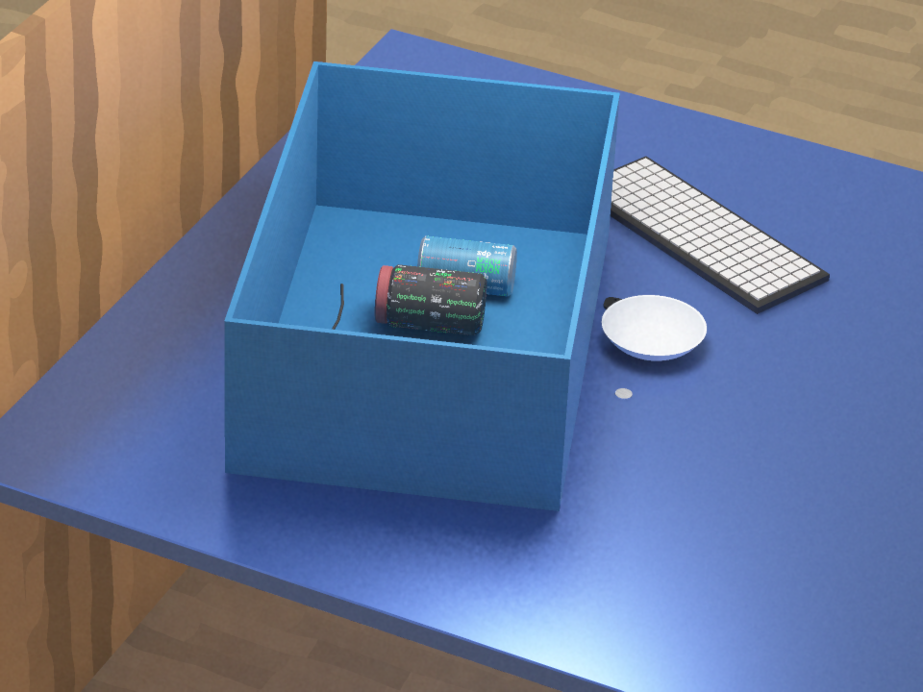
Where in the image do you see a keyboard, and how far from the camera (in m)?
(709, 237), 4.238 m

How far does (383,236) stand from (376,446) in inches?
21.36

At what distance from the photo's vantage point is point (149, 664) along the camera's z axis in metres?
4.657

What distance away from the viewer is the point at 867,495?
382.6cm

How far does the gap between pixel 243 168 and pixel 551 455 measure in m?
1.053

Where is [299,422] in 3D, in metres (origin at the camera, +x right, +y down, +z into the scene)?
(-0.189, 0.089, 3.754)

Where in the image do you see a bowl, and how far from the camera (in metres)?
(654, 327), 4.087 metres

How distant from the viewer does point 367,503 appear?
3.775 meters

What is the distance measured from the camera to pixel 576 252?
4222mm

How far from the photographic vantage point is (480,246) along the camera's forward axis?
410.5 centimetres

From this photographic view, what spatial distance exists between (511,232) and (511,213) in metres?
0.024

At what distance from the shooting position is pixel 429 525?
3746mm

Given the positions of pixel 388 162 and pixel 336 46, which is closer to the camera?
pixel 388 162

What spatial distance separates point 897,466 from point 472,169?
0.726 meters

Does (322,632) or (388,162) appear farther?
(322,632)

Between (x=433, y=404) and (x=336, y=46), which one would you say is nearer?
(x=433, y=404)

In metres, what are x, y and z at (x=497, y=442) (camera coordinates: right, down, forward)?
(0.042, 0.112, 3.732)

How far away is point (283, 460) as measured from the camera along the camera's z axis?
3790 millimetres

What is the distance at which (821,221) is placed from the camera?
14.148ft
